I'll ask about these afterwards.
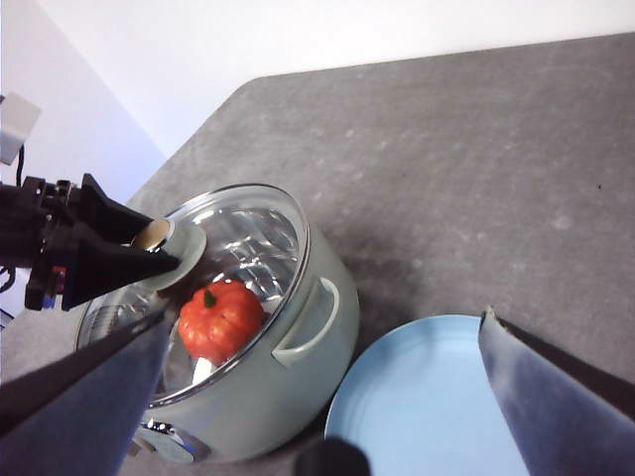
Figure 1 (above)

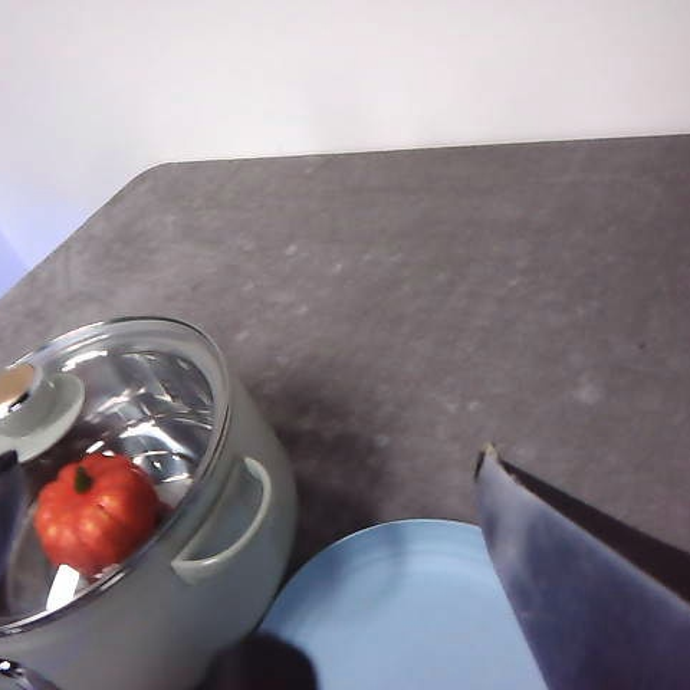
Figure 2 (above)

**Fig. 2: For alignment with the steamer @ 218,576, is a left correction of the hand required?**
yes

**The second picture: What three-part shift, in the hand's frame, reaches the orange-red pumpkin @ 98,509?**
left by 9.6 cm; down by 17.4 cm; forward by 22.9 cm

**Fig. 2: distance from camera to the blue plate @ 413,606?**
around 39.2 cm

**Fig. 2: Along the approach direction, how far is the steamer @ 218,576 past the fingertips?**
around 17.0 cm

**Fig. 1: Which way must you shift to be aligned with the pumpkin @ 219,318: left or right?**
left

